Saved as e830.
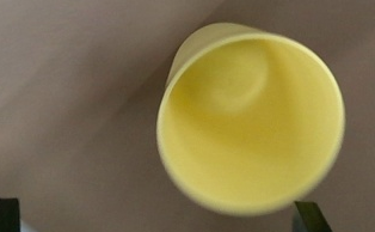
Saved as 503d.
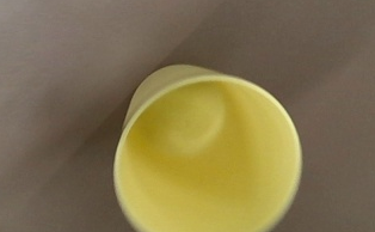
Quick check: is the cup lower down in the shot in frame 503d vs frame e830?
Yes
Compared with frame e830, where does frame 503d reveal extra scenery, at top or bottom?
Top
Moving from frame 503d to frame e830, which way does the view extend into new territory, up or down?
Down
